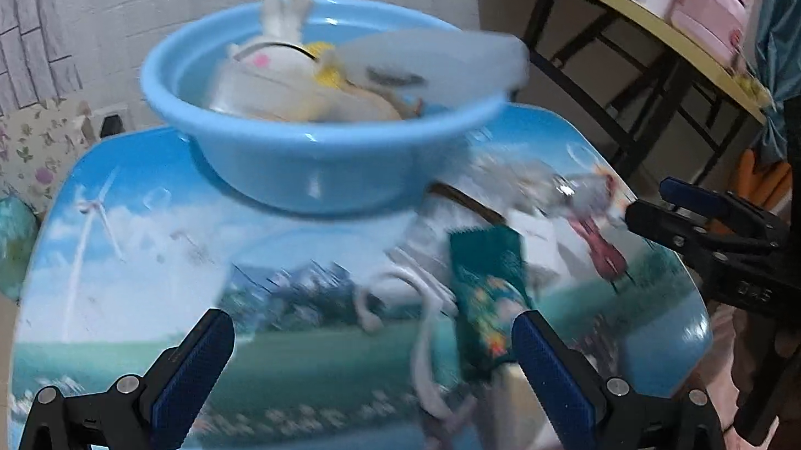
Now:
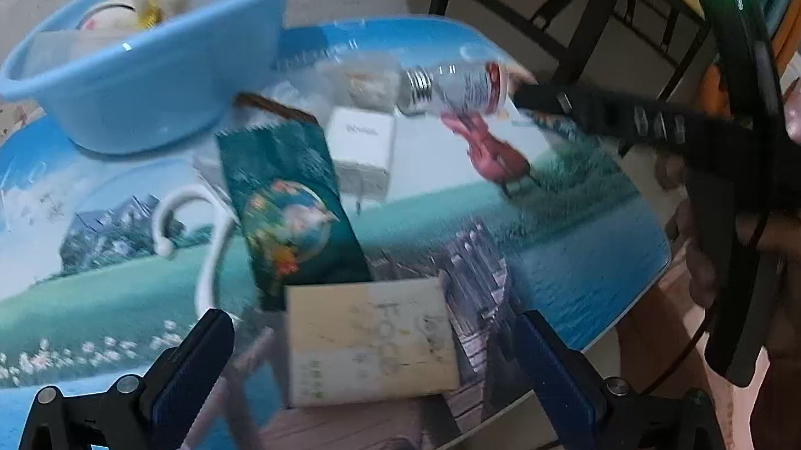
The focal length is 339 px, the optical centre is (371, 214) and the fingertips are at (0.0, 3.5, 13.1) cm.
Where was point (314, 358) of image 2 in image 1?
[532, 419]
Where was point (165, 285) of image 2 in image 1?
[372, 358]
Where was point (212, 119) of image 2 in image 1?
[393, 197]
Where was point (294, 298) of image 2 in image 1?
[514, 374]
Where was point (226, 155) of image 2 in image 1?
[454, 252]
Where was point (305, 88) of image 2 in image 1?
[485, 186]
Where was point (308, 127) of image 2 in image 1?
[509, 233]
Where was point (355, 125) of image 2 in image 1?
[530, 230]
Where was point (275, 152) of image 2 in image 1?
[487, 251]
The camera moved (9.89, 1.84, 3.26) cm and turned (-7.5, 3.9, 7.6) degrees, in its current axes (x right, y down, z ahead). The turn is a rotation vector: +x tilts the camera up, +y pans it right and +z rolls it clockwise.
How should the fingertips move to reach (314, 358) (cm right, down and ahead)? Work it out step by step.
Same point in image 1: (532, 419)
Lens distortion: too large to triangulate
Depth ≈ 11.1 cm
Right of the camera ≈ -2.0 cm
Down from the camera ≈ 5.1 cm
Offset = (right, down, depth) − fingertips = (-2.0, 5.1, 11.1) − (0.0, 3.5, 13.1) = (-2.0, 1.6, -2.0) cm
Between the fingers? maybe
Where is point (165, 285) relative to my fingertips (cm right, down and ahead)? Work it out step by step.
Same point in image 1: (372, 358)
Lens distortion: too large to triangulate
Depth ≈ 14.3 cm
Right of the camera ≈ -10.2 cm
Down from the camera ≈ 3.5 cm
Offset = (right, down, depth) − fingertips = (-10.2, 3.5, 14.3) − (0.0, 3.5, 13.1) = (-10.2, 0.0, 1.2) cm
Between the fingers? no
